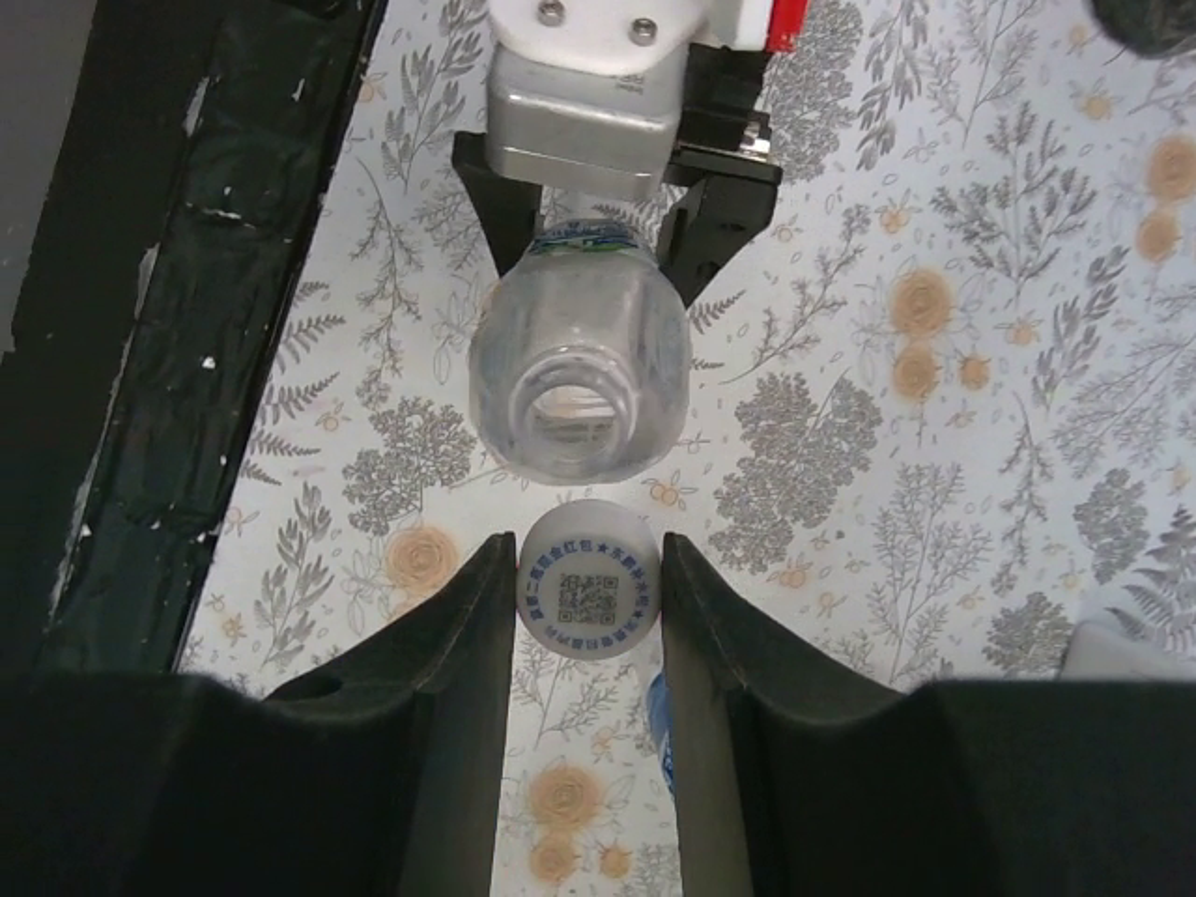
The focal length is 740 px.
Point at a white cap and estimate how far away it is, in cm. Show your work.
Location: (587, 597)
Endpoints: (588, 499), (588, 658)
Span in the image = 658 - 499 = 159 px
Actual span: about 3.0 cm
Depth = focal length * actual span / span in the image = 740 * 3.0 / 159 = 14.0 cm
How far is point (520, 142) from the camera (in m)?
0.16
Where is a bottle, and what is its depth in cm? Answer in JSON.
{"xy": [580, 350], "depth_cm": 18.3}
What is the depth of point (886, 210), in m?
0.42
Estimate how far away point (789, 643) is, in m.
0.09
